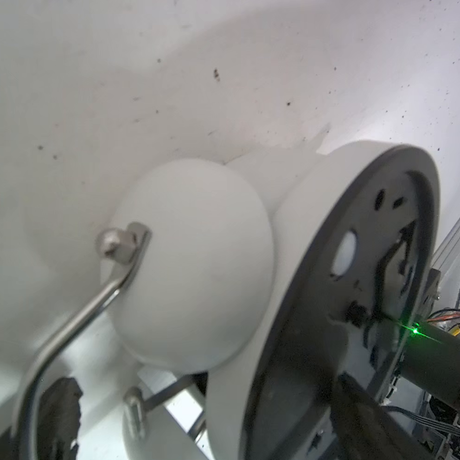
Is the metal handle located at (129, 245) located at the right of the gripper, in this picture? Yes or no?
no
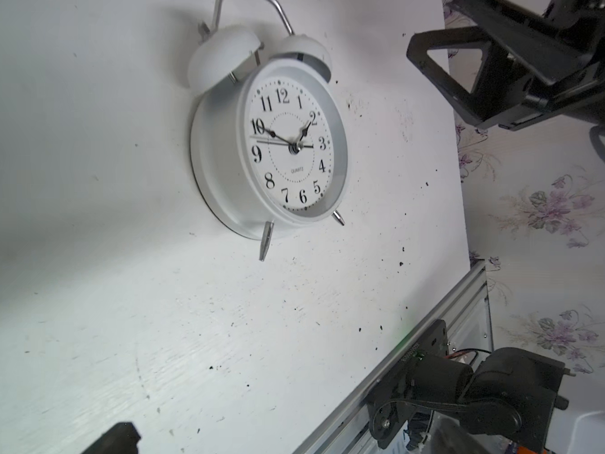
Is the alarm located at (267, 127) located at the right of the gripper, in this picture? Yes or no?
no
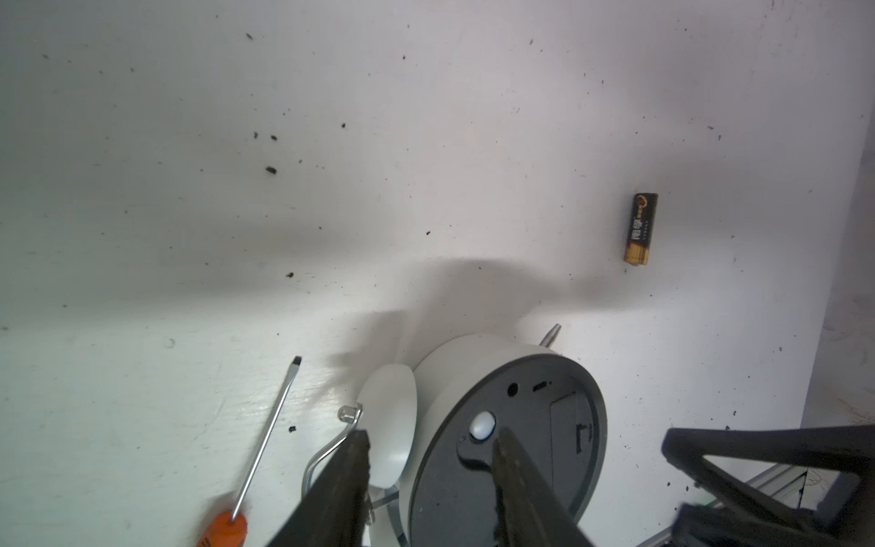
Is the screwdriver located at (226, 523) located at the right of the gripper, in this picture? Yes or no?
no
